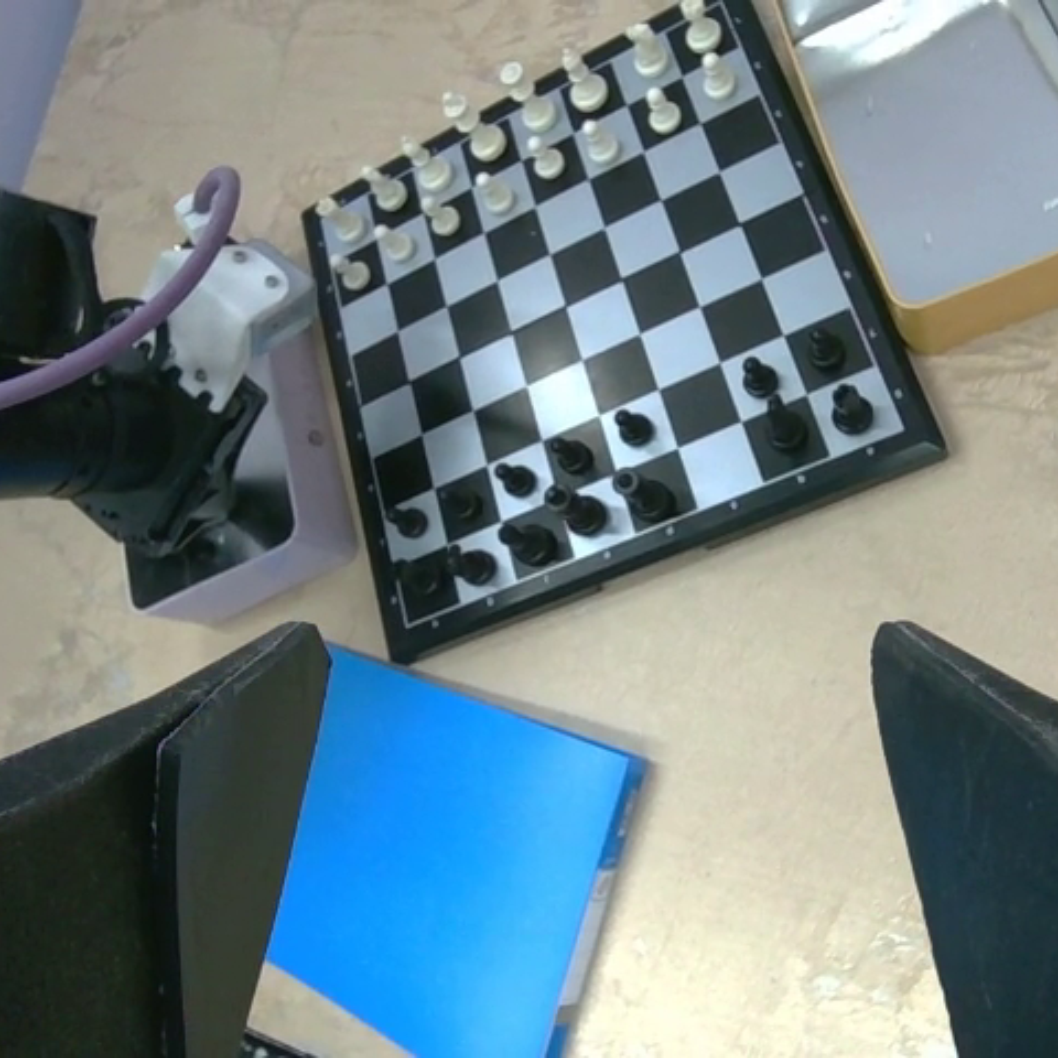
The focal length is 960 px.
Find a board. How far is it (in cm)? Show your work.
Position in the image: (668, 263)
Edges: (341, 411), (848, 218)
Span in the image = sqrt((848 - 341)**2 + (411 - 218)**2) = 542 px
Actual span ~ 27.9 cm
Distance from the camera = focal length * actual span / span in the image = 960 * 27.9 / 542 = 49.4 cm
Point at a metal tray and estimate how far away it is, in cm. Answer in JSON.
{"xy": [988, 122], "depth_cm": 44.0}
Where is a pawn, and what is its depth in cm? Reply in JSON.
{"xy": [662, 111], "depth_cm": 48.3}
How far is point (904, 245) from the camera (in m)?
0.439
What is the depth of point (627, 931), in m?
0.423
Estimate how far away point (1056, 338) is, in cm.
41.1
